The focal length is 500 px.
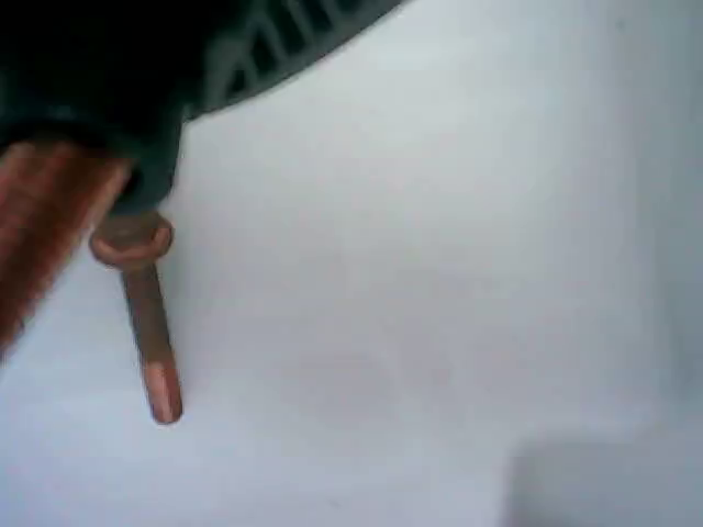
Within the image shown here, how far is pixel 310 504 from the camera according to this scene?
221 mm

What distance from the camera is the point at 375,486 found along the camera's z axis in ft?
0.74

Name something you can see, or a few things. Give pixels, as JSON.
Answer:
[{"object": "loose bolt", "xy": [144, 318]}, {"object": "black sleeve", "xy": [100, 100]}, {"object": "blurred copper shaft", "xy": [44, 220]}]

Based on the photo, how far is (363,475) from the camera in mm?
227

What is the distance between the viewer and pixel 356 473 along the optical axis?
0.23 metres
